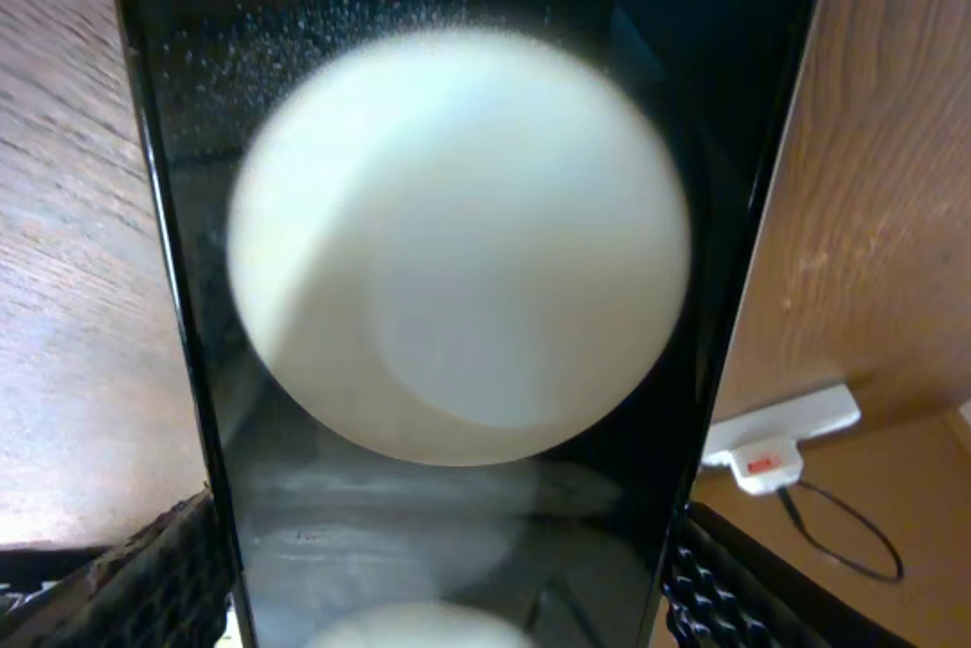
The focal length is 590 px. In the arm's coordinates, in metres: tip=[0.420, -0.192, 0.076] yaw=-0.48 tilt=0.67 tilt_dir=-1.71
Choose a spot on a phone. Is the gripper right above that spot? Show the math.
Phone: at (524, 540)
Where the gripper would land: (453, 531)
Gap right in the image: about 0.010 m
Gap up in the image: about 0.004 m
Image right, in the arm's axes = (cos(yaw), sin(yaw)) = (cos(-0.48), sin(-0.48)) = (0.887, -0.462)
Image up, in the arm's axes = (-sin(yaw), cos(yaw)) = (0.462, 0.887)
Move = gap right * image right + gap up * image up = 0.010 * (0.887, -0.462) + 0.004 * (0.462, 0.887) = (0.011, -0.001) m
New position = tip + move = (0.420, -0.192) + (0.011, -0.001) = (0.431, -0.193) m
Distance to move = sqrt(0.011^2 + (-0.001)^2) = 0.011 m
Lined up (within 0.02 m)? 0.011 < 0.02, so yes
